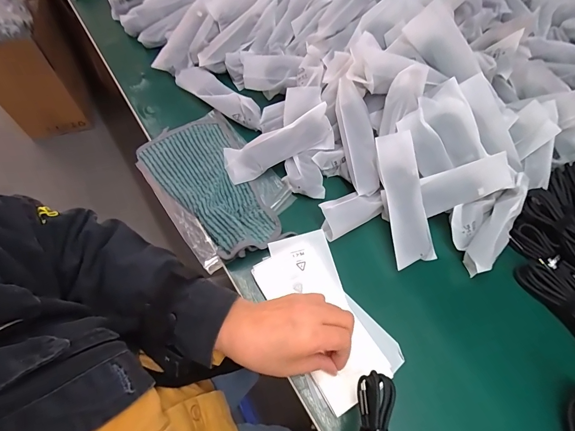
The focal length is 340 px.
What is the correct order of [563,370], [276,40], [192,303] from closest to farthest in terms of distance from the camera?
[192,303] < [563,370] < [276,40]

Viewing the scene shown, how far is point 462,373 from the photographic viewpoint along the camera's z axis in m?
0.368

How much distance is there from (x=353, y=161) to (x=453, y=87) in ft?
0.495

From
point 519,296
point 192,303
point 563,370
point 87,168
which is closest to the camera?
point 192,303

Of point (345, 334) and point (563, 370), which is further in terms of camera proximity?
point (563, 370)

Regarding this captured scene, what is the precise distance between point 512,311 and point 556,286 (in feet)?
0.177

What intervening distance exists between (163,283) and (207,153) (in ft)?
0.707

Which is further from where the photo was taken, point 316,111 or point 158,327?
point 316,111

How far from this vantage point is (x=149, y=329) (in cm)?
32.0

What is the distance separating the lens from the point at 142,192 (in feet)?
5.513

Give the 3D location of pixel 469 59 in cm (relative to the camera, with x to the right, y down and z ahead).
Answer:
(22.9, -19.6, 42.3)

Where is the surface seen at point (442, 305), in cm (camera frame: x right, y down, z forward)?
(18.2, 10.6, 39.8)

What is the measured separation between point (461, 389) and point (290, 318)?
0.213 meters

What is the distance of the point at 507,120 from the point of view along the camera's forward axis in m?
0.433

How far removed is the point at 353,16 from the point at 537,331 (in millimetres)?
466

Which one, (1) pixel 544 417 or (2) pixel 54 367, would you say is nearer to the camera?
(2) pixel 54 367

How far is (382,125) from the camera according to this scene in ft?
1.405

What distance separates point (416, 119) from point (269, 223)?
0.727ft

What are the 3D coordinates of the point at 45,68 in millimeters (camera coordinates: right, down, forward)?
(-814, -495, 1135)

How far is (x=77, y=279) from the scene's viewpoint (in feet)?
0.958

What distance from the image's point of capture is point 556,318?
391 mm

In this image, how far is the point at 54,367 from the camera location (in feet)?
0.581

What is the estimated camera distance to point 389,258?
407 mm
